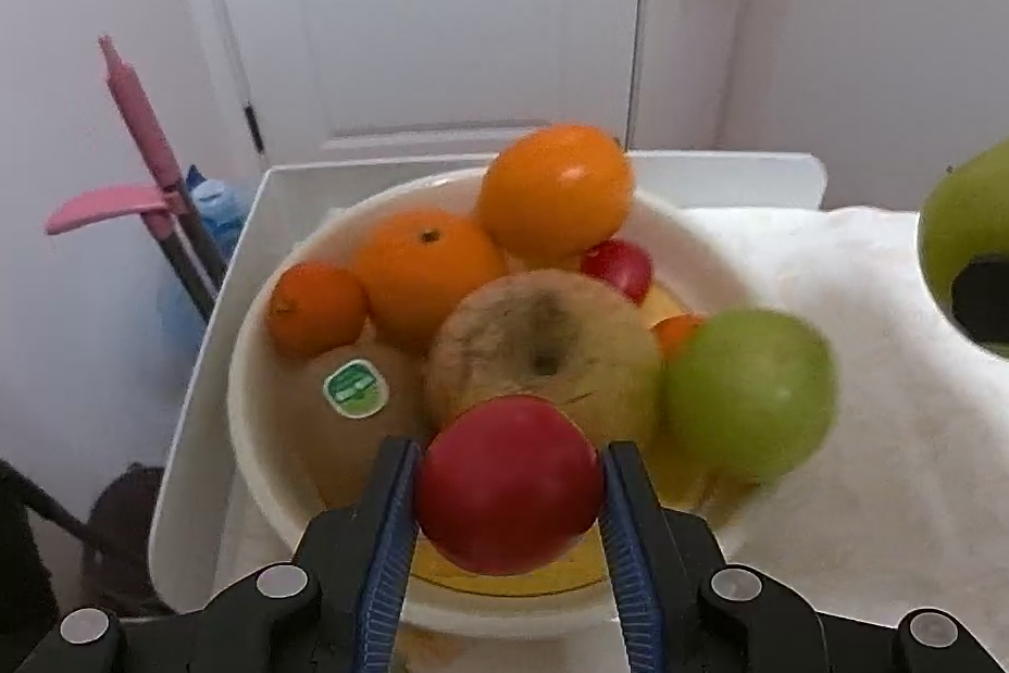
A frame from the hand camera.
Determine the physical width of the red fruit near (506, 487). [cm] ~3.1 centimeters
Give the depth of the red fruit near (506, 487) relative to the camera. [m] ~0.103 meters
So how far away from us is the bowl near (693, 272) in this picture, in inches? ~10.5 inches
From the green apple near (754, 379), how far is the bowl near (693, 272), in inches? ~4.1 inches
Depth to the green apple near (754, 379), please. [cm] ~16.7 centimeters
